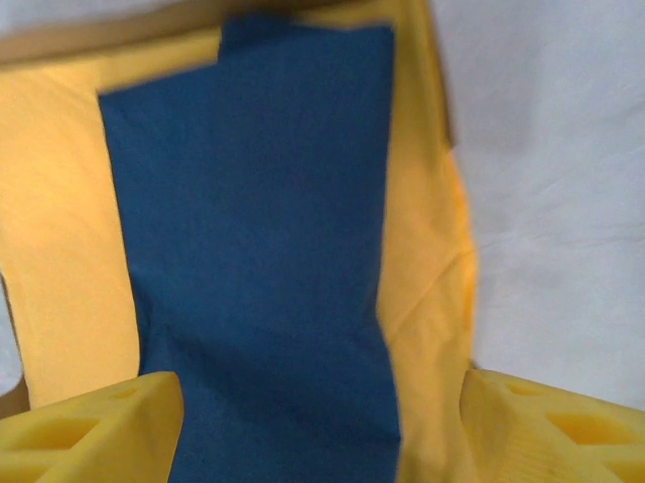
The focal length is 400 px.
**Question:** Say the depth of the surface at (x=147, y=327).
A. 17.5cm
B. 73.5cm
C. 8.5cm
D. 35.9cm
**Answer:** A

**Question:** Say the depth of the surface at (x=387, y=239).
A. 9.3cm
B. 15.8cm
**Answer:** B

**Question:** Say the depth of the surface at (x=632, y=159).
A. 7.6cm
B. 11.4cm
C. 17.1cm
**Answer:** C

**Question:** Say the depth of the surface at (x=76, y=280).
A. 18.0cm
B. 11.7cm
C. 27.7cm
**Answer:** A

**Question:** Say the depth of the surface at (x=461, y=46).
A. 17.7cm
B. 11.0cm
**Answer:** A

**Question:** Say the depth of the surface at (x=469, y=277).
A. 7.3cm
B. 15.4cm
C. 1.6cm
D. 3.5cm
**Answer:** B

